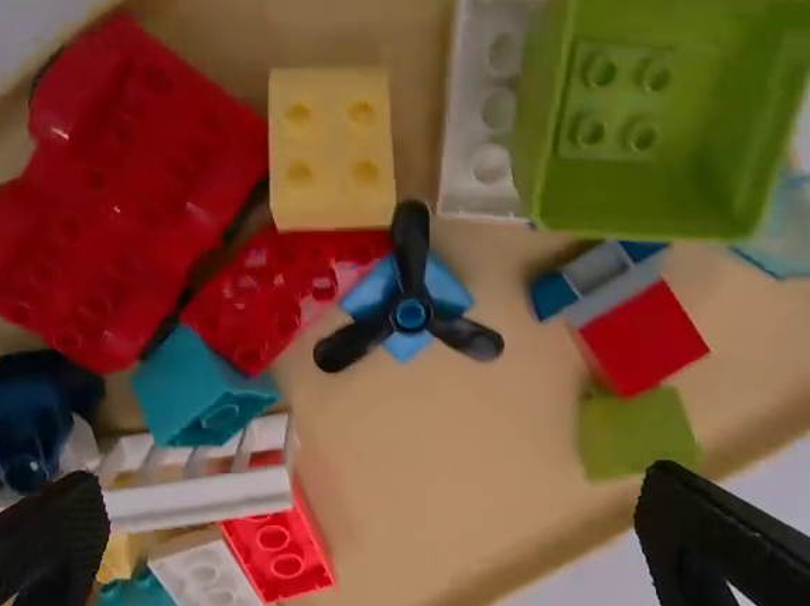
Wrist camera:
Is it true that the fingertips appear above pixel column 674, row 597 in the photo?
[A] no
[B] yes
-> B
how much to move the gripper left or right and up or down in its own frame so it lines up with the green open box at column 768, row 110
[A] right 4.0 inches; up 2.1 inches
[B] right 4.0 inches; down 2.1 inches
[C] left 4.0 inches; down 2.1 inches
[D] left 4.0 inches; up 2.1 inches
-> A
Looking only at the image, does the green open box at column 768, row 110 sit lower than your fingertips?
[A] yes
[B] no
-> B
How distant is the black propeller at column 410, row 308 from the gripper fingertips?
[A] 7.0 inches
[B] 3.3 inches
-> B
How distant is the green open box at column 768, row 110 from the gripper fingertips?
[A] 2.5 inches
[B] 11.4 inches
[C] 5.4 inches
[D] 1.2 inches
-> C
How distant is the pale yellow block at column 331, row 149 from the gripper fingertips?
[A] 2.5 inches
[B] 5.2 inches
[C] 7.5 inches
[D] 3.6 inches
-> D
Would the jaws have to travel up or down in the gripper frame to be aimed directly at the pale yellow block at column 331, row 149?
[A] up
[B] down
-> A
